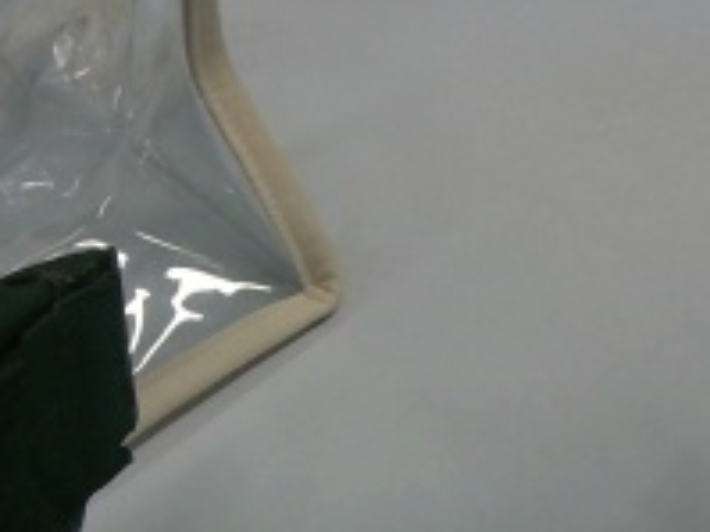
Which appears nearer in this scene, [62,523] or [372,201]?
[62,523]

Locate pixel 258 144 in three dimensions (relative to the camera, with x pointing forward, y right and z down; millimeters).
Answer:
(197, -24, -31)

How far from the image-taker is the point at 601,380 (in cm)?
18.1

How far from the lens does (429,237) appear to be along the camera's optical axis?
0.22 metres

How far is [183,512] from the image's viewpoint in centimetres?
16.0

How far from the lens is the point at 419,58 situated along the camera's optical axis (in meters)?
0.31

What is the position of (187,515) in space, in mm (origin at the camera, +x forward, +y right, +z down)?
(159, -33, 50)

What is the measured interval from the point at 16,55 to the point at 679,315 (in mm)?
273

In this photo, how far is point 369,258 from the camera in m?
0.22

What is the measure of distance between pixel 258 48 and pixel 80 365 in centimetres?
26.4

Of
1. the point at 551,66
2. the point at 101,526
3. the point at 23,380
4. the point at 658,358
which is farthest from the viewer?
the point at 551,66

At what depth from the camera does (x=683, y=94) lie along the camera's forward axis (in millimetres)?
284

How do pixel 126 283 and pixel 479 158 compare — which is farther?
pixel 479 158

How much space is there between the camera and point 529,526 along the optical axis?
153 millimetres

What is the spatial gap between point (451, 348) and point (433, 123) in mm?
110

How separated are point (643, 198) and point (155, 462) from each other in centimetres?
16.1

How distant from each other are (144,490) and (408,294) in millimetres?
81

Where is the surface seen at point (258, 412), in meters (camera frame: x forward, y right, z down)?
(0.179, -0.021, 0.033)

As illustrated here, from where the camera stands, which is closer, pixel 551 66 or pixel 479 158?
pixel 479 158

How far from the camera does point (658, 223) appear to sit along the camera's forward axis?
0.738ft

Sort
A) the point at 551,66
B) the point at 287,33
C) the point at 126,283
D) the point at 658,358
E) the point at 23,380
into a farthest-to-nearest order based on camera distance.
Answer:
the point at 287,33 > the point at 551,66 > the point at 126,283 > the point at 658,358 > the point at 23,380

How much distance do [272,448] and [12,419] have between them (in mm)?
103

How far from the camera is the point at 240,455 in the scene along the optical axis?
0.17 metres
